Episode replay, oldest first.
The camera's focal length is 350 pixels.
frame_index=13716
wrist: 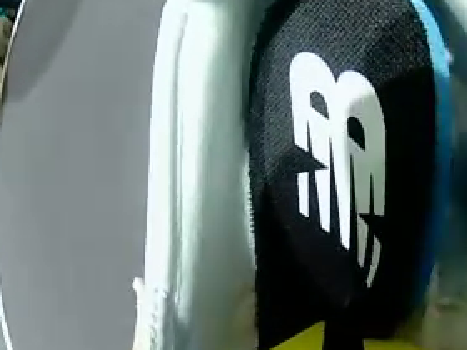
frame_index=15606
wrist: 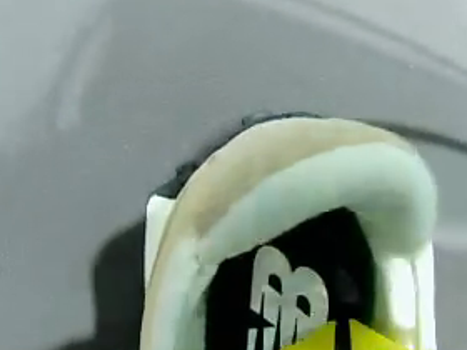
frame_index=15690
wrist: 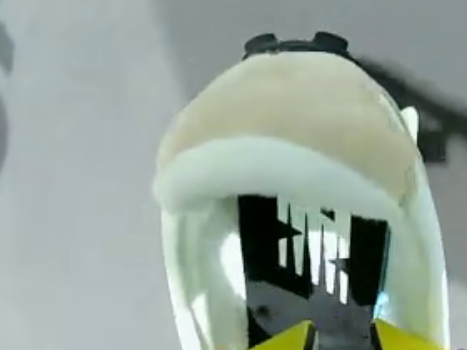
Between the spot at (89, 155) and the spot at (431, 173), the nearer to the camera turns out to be the spot at (431, 173).
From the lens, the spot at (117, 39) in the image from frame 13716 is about 220 millimeters away.
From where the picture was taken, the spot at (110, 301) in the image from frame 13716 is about 191 millimeters away.
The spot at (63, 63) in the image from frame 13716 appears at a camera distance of 252 millimeters.
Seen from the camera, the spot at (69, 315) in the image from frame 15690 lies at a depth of 237 millimeters.
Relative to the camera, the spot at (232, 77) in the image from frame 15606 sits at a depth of 182 millimeters.
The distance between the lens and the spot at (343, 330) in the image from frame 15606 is 91 millimeters.
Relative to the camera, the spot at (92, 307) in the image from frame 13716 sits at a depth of 199 millimeters.
